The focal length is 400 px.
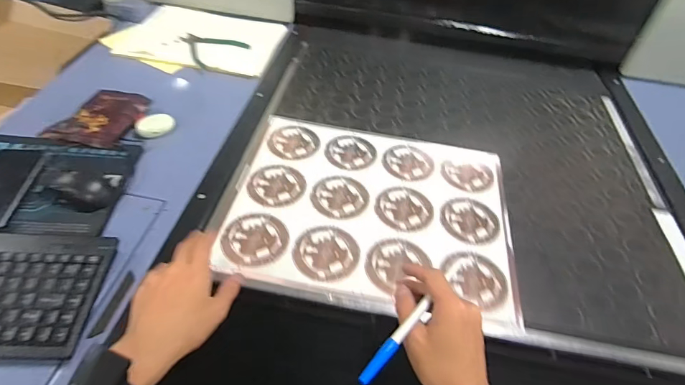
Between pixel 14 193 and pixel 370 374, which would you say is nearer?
pixel 370 374

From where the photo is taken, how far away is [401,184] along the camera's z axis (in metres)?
0.650

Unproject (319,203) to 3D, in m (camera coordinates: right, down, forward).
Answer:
(-0.035, 0.017, 0.606)

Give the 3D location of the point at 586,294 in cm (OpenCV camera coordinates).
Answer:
(32.5, 13.6, 53.7)

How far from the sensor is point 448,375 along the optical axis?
14.33 inches

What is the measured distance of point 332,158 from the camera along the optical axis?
675 millimetres

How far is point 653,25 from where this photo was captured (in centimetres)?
108.0

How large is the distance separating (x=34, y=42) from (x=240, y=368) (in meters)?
1.215

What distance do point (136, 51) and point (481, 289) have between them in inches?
31.28

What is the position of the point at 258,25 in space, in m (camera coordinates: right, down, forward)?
(-0.200, -0.400, 0.967)

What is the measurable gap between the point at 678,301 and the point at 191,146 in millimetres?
749

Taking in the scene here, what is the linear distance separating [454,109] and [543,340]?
0.467 m

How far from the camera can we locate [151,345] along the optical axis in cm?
37.1

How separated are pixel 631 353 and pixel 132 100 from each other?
854 millimetres

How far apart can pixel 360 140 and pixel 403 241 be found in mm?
218

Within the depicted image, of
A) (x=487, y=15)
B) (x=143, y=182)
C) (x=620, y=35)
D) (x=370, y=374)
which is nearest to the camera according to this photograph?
(x=370, y=374)

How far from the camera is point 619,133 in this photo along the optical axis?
2.556ft

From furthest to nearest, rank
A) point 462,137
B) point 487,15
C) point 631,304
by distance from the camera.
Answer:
point 487,15
point 462,137
point 631,304

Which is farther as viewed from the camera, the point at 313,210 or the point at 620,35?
the point at 620,35

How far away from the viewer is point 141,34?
0.877 metres

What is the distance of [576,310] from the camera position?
0.526 metres

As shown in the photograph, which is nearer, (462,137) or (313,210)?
(313,210)

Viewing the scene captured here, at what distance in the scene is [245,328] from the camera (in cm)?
46.7
